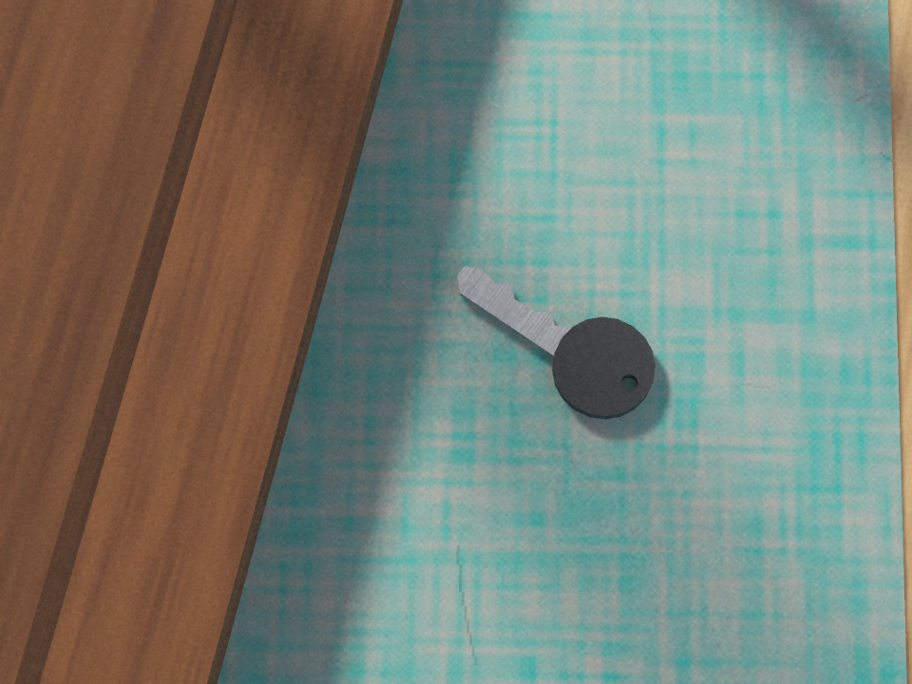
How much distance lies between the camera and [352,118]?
604mm

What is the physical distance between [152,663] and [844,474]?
0.160m

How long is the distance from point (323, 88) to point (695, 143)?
88mm

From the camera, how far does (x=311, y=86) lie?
1.988 feet

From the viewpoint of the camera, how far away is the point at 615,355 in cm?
60.4

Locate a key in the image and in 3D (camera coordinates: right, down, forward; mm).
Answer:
(573,350), at (27, 2, 604)

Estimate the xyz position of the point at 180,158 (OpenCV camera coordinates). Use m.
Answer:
(-0.041, -0.027, 0.393)

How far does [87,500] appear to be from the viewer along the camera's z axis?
385mm

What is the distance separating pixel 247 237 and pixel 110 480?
0.063 metres

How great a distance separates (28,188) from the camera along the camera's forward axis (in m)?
0.383

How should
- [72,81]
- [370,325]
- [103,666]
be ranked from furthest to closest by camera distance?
[370,325], [103,666], [72,81]

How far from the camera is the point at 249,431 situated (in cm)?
58.4

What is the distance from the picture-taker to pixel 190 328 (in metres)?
0.590

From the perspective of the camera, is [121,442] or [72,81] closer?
[72,81]

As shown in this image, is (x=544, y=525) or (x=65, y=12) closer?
(x=65, y=12)

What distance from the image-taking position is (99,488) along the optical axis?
580 millimetres

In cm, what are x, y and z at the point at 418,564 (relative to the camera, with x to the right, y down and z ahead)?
(-0.8, 5.0, 59.4)
